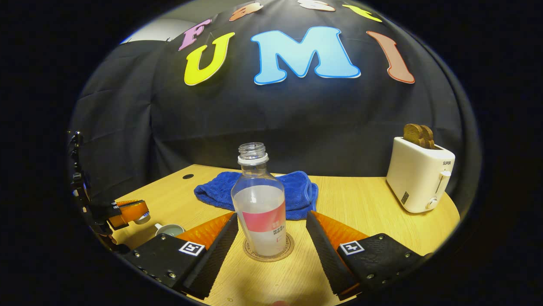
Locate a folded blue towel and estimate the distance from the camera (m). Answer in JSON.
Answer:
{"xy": [297, 191], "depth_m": 0.298}

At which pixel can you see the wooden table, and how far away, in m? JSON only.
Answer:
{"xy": [375, 208], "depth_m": 0.226}

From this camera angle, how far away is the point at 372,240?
5.6 cm

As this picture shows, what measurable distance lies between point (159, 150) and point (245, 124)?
81.2 cm

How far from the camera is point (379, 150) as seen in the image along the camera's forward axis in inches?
13.79

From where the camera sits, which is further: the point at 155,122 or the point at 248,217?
the point at 155,122

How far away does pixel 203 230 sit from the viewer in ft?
0.30

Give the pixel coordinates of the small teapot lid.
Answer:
(143, 219)

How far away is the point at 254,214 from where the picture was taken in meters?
0.12

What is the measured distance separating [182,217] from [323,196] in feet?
1.24

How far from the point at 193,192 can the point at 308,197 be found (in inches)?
15.34

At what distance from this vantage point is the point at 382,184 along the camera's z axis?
31.2 cm

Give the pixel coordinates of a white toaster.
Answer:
(420, 178)

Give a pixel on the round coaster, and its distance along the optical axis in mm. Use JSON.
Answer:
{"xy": [286, 252], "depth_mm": 166}

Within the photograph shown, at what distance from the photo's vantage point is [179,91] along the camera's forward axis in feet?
1.89

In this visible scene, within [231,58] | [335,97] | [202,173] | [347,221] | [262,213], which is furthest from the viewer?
[202,173]

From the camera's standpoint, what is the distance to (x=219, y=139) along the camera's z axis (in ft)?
1.89

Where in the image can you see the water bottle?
[259,208]

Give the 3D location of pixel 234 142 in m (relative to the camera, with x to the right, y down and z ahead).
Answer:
(-0.152, -0.050, 0.551)

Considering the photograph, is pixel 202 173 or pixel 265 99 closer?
pixel 265 99

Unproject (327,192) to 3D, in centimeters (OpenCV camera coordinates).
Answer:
(15.0, 12.0, 33.7)

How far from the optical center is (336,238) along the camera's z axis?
0.257 ft

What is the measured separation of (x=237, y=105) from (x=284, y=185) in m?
0.37
